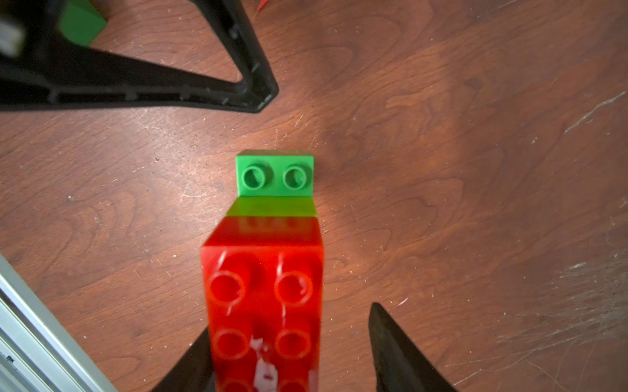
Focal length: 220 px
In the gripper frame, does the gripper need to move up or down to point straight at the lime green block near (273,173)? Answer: In the gripper frame, pointing straight at the lime green block near (273,173) requires the gripper to move up.
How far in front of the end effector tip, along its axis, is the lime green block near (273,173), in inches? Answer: Ignoring sideways offset, the lime green block near (273,173) is ahead of the fingertips along the gripper's axis by 0.6 in.
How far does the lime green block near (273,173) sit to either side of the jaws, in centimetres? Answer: I need to move sideways to line up with the lime green block near (273,173), and the move is 1.2 cm left.
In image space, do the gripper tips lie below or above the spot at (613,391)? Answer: In the image, the gripper tips are above the spot at (613,391).
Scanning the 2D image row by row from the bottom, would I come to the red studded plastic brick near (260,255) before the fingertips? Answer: No.
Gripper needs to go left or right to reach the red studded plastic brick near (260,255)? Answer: The red studded plastic brick near (260,255) is positioned to the gripper's left.
